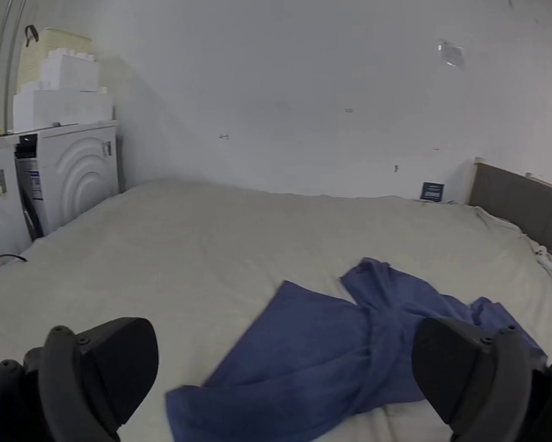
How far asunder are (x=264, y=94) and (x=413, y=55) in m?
0.916

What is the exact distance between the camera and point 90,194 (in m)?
0.913

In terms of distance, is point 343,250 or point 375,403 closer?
point 375,403

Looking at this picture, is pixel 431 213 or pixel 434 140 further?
pixel 434 140

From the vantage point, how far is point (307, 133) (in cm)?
120.4

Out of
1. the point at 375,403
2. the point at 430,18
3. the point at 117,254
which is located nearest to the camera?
the point at 375,403

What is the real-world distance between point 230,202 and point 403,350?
83.5 cm

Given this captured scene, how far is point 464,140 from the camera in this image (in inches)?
47.20

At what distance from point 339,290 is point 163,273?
0.408 meters

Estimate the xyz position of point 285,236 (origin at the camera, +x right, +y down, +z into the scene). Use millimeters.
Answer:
(29, 49, 755)

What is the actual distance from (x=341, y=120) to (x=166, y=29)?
3.651 feet

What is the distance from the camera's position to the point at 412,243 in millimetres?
760

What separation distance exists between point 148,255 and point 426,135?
1507mm

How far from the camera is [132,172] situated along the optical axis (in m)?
1.266

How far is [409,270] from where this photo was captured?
610mm

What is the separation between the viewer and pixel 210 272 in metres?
0.549

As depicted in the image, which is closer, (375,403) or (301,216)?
(375,403)

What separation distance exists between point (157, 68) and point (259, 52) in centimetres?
56.9

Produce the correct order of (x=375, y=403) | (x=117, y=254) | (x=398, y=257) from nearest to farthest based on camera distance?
(x=375, y=403), (x=117, y=254), (x=398, y=257)

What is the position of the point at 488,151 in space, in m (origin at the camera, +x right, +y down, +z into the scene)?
(1.511, -0.465, 1.215)

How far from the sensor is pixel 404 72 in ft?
3.478

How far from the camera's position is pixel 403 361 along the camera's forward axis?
0.333m

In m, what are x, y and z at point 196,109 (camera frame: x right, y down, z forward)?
(-0.427, -0.584, 1.144)
